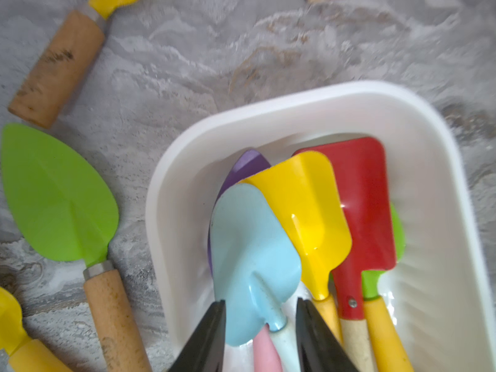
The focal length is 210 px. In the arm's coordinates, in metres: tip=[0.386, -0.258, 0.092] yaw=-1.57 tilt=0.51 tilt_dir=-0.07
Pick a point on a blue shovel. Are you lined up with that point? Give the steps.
Blue shovel: pixel (252, 251)
Where the gripper would land: (258, 280)
Gap right in the image: about -0.003 m
Gap up in the image: about 0.017 m
Image right, in the arm's axes = (cos(yaw), sin(yaw)) = (cos(-1.57), sin(-1.57)) = (0.001, -1.000)
Image up, in the arm's axes = (-sin(yaw), cos(yaw)) = (1.000, 0.001)
Move = gap right * image right + gap up * image up = -0.003 * (0.001, -1.000) + 0.017 * (1.000, 0.001) = (0.017, 0.003) m
Target = tip + move = (0.386, -0.258) + (0.017, 0.003) = (0.403, -0.255) m
Distance to move = sqrt(0.017^2 + 0.003^2) = 0.017 m
Lined up (within 0.02 m)? 0.017 < 0.02, so yes
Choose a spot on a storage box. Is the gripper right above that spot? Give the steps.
Storage box: pixel (323, 94)
Where the gripper would land: (258, 280)
Gap right in the image: about 0.031 m
Gap up in the image: about 0.095 m
Image right, in the arm's axes = (cos(yaw), sin(yaw)) = (cos(-1.57), sin(-1.57)) = (0.001, -1.000)
Image up, in the arm's axes = (-sin(yaw), cos(yaw)) = (1.000, 0.001)
Move = gap right * image right + gap up * image up = 0.031 * (0.001, -1.000) + 0.095 * (1.000, 0.001) = (0.095, -0.031) m
Target = tip + move = (0.386, -0.258) + (0.095, -0.031) = (0.481, -0.289) m
Distance to move = sqrt(0.095^2 + (-0.031)^2) = 0.100 m
Lined up (within 0.02 m)? 0.100 >= 0.02, so no
